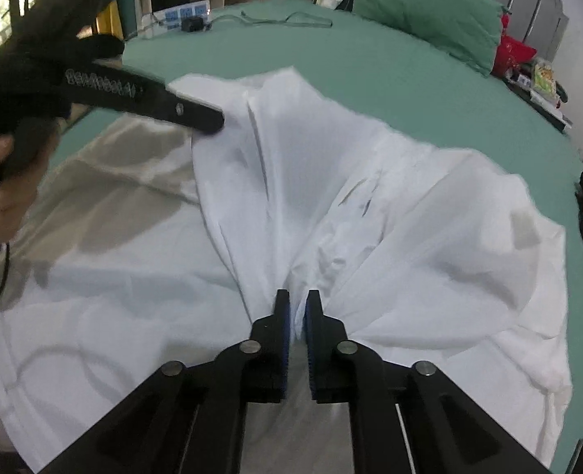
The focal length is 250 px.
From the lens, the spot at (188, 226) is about 0.147 m away.
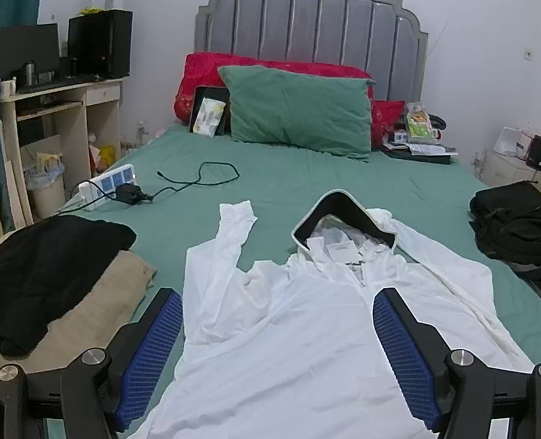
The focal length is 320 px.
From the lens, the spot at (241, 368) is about 0.386 m away.
